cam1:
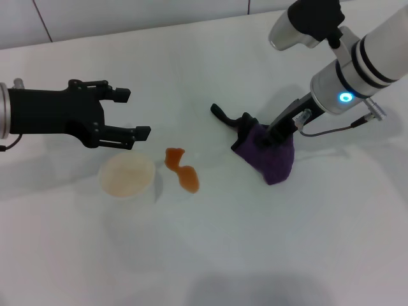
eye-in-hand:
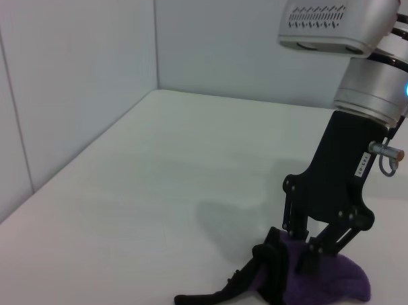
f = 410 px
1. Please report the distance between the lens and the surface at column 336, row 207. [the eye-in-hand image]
33.8cm
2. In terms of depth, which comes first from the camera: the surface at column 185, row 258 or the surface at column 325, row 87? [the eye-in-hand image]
The surface at column 185, row 258
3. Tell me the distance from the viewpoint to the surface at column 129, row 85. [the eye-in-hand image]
71.4cm
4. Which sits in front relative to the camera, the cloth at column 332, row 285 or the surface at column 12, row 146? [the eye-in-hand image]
The cloth at column 332, row 285
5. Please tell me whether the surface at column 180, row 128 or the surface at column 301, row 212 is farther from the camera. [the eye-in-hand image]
The surface at column 180, row 128
